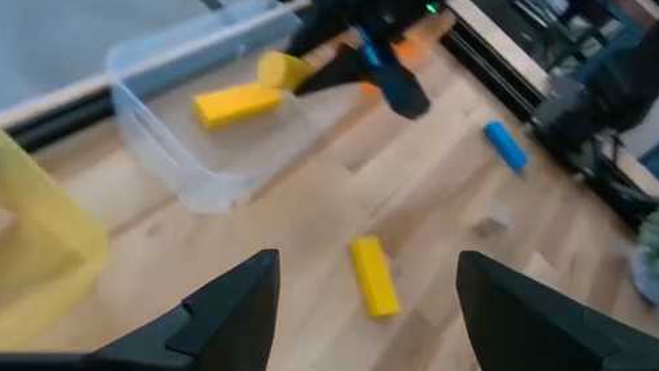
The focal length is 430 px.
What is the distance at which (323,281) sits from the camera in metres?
0.39

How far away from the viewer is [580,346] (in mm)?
61

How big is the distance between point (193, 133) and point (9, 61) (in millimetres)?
1262

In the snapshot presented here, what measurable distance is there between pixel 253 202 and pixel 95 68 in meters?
1.28

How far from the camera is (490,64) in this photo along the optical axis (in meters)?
0.69

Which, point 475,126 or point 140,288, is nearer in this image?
point 140,288

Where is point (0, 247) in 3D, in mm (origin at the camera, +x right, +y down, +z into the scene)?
(-230, 43, 301)

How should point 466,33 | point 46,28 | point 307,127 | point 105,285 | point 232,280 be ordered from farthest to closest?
point 46,28, point 466,33, point 307,127, point 105,285, point 232,280

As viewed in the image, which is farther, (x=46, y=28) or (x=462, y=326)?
(x=46, y=28)

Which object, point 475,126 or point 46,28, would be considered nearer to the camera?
point 475,126

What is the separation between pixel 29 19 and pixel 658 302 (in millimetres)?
1786

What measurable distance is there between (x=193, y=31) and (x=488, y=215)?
36.4cm

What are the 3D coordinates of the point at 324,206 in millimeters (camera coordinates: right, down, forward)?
(-4, 21, 434)

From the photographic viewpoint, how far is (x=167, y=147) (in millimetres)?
340

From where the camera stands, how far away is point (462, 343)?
0.42 meters

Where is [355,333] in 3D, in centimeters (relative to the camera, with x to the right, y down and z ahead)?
(2.3, 13.2, 37.8)

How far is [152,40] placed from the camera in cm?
35.3

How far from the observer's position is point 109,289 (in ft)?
1.04

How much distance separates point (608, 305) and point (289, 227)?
43.6 centimetres

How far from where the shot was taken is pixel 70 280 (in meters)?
0.31

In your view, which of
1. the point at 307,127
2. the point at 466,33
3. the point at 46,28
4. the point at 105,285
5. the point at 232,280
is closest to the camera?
the point at 232,280

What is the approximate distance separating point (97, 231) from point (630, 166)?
0.74 metres

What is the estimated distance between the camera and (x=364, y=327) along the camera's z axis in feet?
1.26
